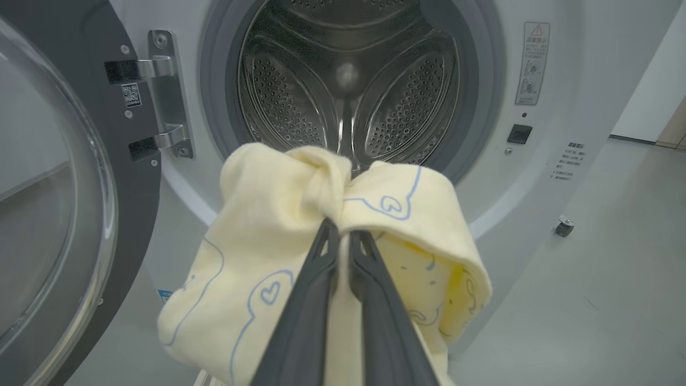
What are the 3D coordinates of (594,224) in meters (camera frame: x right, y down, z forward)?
(1.024, 0.153, 1.027)

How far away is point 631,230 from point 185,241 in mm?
1555

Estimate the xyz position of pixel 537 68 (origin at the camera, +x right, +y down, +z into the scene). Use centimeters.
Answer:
(19.6, -11.8, 25.6)

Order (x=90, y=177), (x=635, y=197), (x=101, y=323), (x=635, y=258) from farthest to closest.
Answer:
(x=635, y=197), (x=635, y=258), (x=101, y=323), (x=90, y=177)

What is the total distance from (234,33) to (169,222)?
0.253 metres

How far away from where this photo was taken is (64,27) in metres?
0.167

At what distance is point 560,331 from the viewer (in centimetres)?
59.3

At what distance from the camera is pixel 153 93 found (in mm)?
262

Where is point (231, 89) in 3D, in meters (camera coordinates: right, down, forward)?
(-0.117, -0.104, 0.280)

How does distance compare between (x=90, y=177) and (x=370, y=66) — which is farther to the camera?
(x=370, y=66)

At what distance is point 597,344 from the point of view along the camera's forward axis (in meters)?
0.570

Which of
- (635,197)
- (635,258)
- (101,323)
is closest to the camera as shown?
(101,323)

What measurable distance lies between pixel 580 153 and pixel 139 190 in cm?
46.6

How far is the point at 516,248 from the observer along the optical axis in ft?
1.161

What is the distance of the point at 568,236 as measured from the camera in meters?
0.941

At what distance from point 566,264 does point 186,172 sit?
1050mm

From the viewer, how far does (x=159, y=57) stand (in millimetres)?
246

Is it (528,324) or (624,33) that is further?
(528,324)

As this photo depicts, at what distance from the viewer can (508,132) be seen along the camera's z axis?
11.40 inches

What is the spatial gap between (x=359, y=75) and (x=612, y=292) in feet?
3.050

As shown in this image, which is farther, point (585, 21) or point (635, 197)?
point (635, 197)

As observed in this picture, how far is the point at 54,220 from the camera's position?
0.189 meters

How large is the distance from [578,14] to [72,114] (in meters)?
0.421
